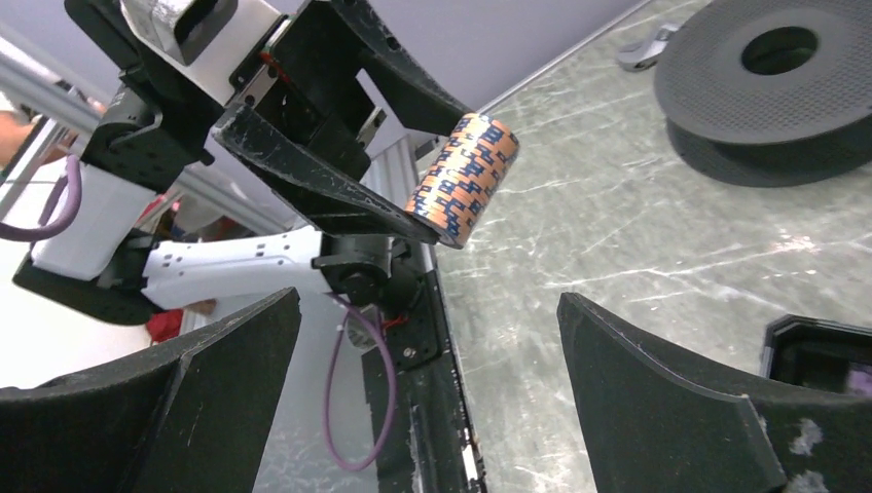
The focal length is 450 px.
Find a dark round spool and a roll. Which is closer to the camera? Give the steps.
Dark round spool: pixel (764, 76), depth ≈ 37.9 cm
Roll: pixel (452, 195), depth ≈ 23.4 cm
Depths: 23.4 < 37.9
Closer to the camera: roll
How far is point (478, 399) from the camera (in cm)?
46.2
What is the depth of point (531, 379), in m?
0.44
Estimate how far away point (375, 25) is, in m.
0.24
